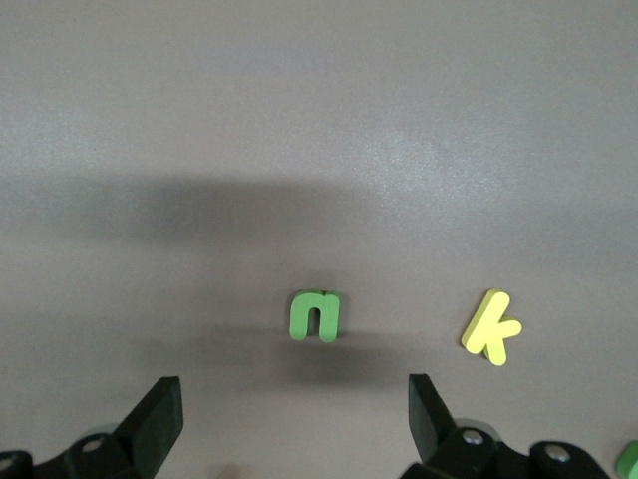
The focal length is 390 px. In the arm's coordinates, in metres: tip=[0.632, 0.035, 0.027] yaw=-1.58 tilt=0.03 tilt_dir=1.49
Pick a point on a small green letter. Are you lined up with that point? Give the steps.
Small green letter: at (306, 301)
Where the gripper would land: (300, 350)
Error right in the picture ≈ 0.004 m
Error up in the picture ≈ 0.028 m
Picture right, in the arm's axes = (cos(yaw), sin(yaw)) = (cos(-1.58), sin(-1.58)) = (-0.009, -1.000)
Picture up, in the arm's axes = (-sin(yaw), cos(yaw)) = (1.000, -0.009)
Move = error right × picture right + error up × picture up = 0.004 × (-0.009, -1.000) + 0.028 × (1.000, -0.009) = (0.028, -0.004) m
Goal = tip + move = (0.632, 0.035) + (0.028, -0.004) = (0.660, 0.031) m
Distance to move = √(0.028² + (-0.004)²) = 0.028 m
Lined up (within 0.02 m)? 0.028 ≥ 0.02, so no
